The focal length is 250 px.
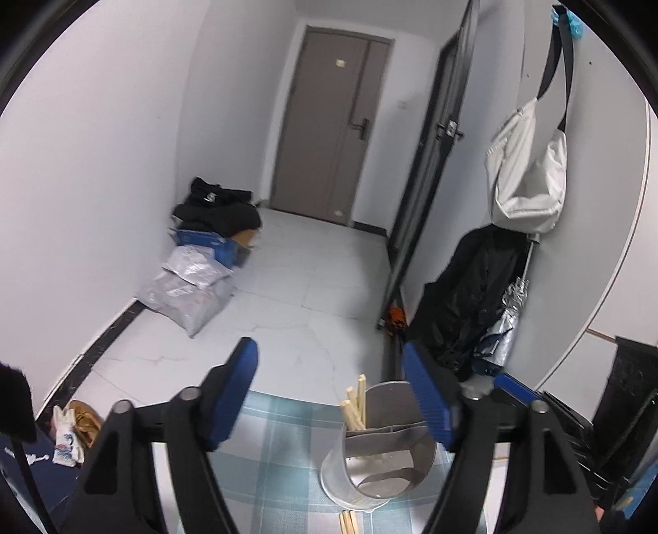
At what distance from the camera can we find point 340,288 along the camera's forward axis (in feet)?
4.993

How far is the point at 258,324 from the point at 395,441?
95.7 cm

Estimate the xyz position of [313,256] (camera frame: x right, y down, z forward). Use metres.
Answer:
(-0.107, -0.174, 1.812)

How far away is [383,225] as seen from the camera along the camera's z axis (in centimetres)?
250.0

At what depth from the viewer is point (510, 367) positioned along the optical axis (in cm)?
43.9

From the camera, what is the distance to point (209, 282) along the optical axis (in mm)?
1065

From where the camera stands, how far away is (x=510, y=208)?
37.8cm

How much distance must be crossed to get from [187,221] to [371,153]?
1.778 m

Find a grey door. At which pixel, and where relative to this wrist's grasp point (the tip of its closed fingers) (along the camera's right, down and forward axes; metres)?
(329, 131), offset (0.006, -1.425, 1.949)

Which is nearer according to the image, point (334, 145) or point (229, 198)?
point (229, 198)

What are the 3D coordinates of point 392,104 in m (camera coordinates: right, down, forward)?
(0.585, -1.611, 1.861)

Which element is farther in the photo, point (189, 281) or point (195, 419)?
point (189, 281)

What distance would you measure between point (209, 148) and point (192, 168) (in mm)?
200

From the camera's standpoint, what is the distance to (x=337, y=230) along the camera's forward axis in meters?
2.396

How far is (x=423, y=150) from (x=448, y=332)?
6.044ft

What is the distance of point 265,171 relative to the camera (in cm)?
228.8

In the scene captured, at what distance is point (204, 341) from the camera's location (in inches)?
36.92

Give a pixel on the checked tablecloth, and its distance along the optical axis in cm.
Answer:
(284,431), 33.4 cm

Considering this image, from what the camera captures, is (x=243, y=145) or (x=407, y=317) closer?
(x=407, y=317)
